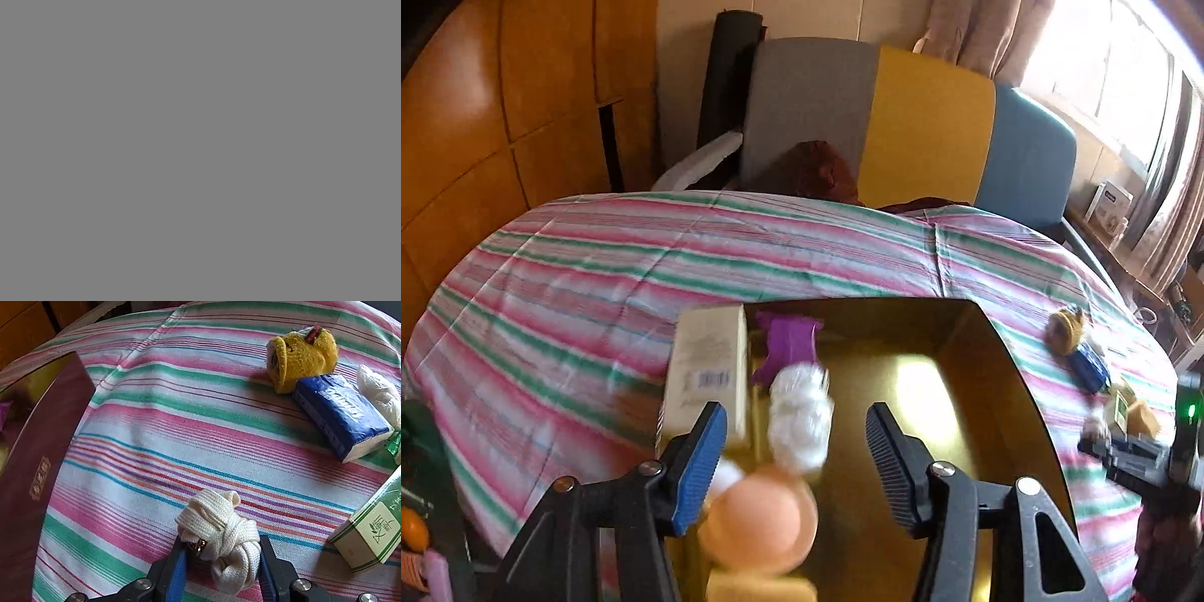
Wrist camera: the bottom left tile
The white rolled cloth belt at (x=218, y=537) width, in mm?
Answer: 32 millimeters
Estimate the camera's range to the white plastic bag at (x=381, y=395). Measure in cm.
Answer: 15.2 centimeters
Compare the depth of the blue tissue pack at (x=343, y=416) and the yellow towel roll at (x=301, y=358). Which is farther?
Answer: The yellow towel roll
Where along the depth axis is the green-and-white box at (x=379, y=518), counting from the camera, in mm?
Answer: 100 millimeters
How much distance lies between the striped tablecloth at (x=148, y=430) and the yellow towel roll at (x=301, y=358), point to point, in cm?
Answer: 14.3 centimeters
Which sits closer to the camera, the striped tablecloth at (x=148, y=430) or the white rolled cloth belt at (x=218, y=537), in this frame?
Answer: The white rolled cloth belt
